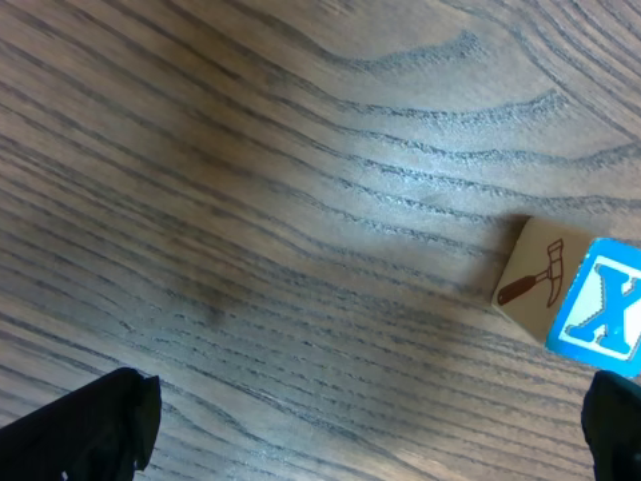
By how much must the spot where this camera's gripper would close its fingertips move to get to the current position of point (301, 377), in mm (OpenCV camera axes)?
(-12, 8, 39)

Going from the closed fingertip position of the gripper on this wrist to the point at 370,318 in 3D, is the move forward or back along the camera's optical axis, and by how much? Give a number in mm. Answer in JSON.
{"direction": "forward", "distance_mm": 36}

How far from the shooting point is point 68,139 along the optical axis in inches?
4.59

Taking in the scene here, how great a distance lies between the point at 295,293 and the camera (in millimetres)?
128

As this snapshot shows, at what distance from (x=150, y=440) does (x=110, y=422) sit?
0.059 feet

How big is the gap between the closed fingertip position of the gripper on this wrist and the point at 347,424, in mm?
50

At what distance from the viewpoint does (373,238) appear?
0.126 metres

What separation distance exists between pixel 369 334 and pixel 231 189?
2.33 inches

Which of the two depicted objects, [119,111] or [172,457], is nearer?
[119,111]

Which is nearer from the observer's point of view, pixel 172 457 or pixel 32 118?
pixel 32 118

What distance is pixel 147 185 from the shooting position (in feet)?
0.393

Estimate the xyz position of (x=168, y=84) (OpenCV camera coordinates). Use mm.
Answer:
(-39, -40, 115)

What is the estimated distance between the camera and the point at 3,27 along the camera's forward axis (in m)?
0.111

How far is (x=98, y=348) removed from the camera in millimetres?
128

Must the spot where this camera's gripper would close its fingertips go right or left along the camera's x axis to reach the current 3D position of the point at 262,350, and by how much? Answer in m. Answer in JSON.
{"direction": "left", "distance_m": 0.024}

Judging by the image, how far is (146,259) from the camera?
0.124 m

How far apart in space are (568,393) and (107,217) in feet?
0.507

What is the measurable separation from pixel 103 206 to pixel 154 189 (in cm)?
1.4

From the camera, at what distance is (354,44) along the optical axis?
115 millimetres

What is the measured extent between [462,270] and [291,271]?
0.052 m

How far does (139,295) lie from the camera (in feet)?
0.413

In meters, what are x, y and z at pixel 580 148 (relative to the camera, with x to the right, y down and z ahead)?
(0.078, -0.028, 0.124)

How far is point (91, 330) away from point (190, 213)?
44 mm

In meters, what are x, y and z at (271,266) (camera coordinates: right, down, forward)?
(-0.014, 0.007, 0.126)
